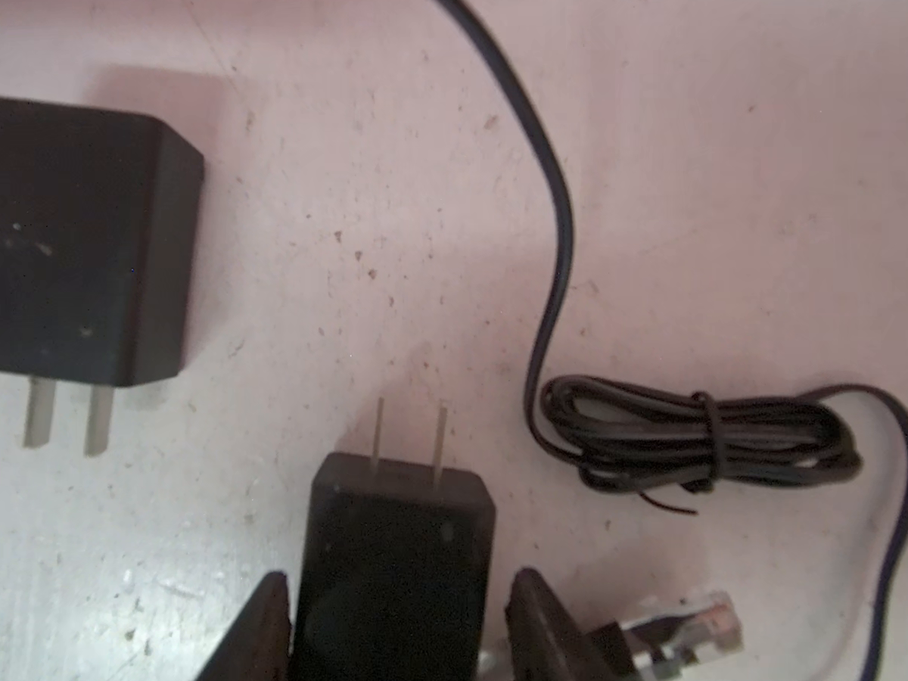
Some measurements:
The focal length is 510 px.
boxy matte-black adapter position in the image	(396, 642)
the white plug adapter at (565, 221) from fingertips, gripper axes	not in view
